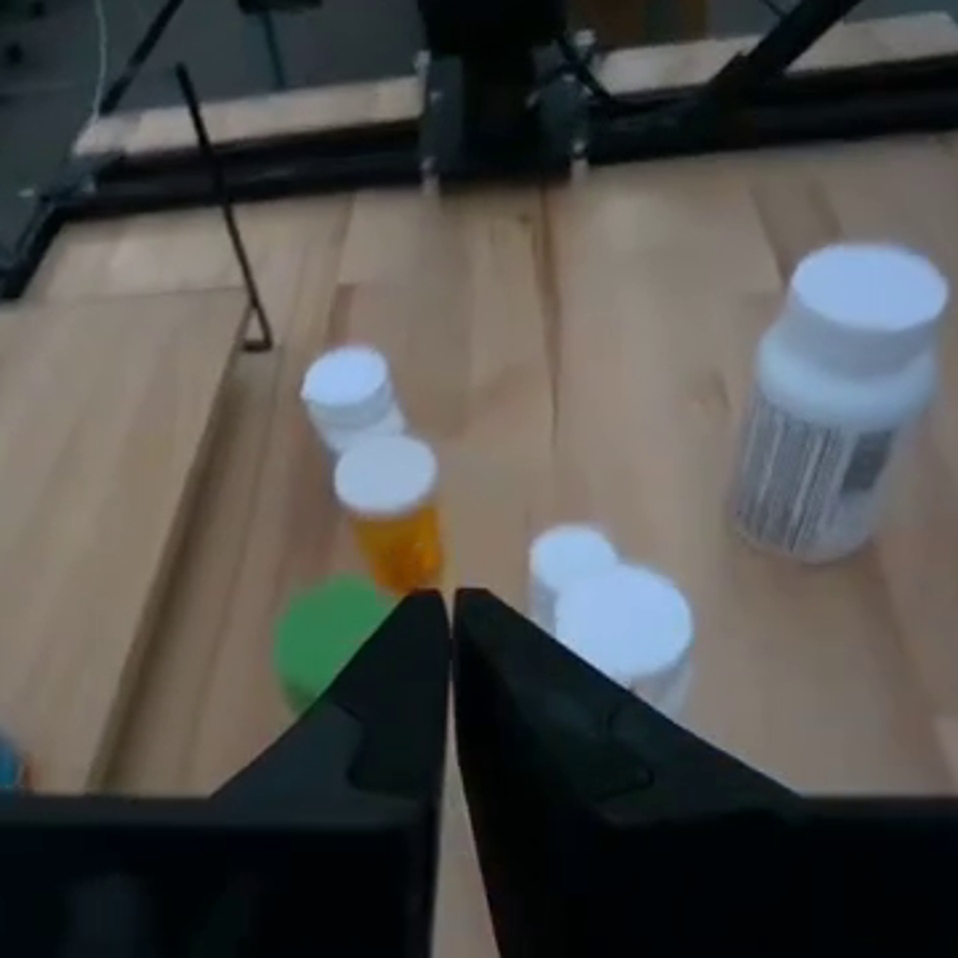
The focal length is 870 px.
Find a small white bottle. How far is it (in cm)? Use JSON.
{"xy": [844, 368], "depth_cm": 31.2}
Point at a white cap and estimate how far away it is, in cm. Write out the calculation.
Location: (389, 467)
Edge pixels: (333, 476), (437, 476)
Size in the image = 437 - 333 = 104 px
Real size ≈ 4.6 cm
Distance from the camera = focal length × real size / size in the image = 870 × 4.6 / 104 = 38.5 cm
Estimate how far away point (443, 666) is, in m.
0.08
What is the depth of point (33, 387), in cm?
49.5
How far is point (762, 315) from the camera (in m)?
0.50
